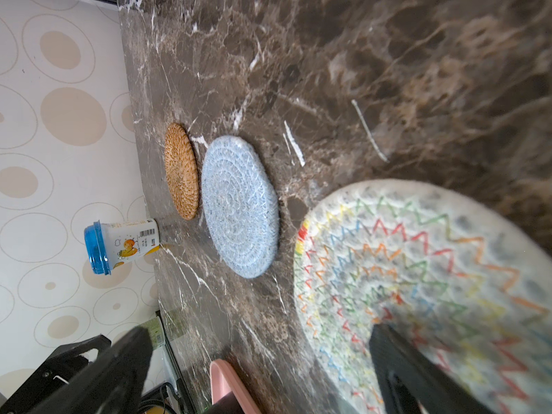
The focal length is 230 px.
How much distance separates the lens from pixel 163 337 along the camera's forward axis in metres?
0.61

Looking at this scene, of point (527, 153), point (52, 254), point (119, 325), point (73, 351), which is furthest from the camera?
point (119, 325)

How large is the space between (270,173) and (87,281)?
24.84 inches

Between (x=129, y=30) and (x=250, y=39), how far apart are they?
35.8 cm

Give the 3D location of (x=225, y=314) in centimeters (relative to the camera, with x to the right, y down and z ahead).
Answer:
(-5.5, 10.8, 24.8)

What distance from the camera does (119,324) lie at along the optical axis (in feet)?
2.04

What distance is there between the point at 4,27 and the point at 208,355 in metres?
0.60

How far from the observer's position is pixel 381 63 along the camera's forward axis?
8.6cm

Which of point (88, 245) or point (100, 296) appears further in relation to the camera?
point (100, 296)

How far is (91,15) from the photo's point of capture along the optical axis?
42.3 centimetres

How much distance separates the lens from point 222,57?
0.16 metres

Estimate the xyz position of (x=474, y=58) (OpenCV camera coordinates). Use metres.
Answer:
(0.055, -0.039, 0.068)

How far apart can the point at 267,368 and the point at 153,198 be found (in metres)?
0.36

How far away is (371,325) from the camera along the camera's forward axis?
0.331ft

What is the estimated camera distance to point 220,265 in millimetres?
235

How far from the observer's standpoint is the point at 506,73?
2.53 inches

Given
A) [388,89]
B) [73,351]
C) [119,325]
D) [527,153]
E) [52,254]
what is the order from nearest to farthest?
[527,153] → [388,89] → [73,351] → [52,254] → [119,325]

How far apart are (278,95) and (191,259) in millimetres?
248

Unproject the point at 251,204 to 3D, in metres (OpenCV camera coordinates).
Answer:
(-0.017, -0.002, 0.156)

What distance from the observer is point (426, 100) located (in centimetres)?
7.8

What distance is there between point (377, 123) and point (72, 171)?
0.60 metres

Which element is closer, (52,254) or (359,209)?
(359,209)

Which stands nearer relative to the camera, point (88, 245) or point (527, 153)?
point (527, 153)
